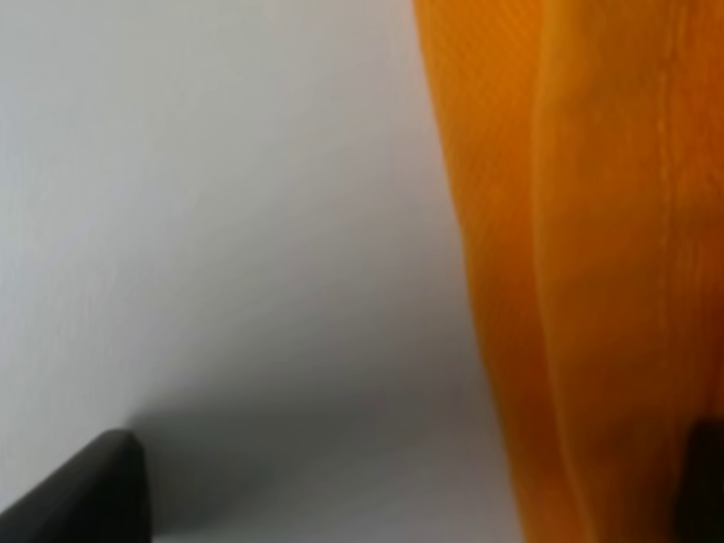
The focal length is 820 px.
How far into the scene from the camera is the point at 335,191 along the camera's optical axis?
116 mm

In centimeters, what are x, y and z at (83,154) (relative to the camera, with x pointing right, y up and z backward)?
(-3.7, 1.6, -11.1)

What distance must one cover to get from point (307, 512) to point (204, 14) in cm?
7.5

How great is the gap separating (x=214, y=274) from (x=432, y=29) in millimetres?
46

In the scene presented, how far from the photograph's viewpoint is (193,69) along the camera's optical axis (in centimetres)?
11.0

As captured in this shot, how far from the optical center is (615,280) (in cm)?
11.2

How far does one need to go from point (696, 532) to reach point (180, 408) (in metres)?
0.076

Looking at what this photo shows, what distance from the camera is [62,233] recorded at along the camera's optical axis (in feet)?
0.372

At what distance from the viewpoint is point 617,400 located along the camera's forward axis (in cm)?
11.6

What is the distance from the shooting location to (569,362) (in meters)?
0.116

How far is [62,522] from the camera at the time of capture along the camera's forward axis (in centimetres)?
9.5

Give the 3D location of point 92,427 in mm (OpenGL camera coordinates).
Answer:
(-39, -23, -121)

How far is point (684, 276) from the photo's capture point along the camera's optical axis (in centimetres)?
11.3

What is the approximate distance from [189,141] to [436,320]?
1.74 inches

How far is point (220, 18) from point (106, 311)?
0.043 metres

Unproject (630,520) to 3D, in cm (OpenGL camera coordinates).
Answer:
(3.9, -3.6, -12.0)

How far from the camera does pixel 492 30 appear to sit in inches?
4.33
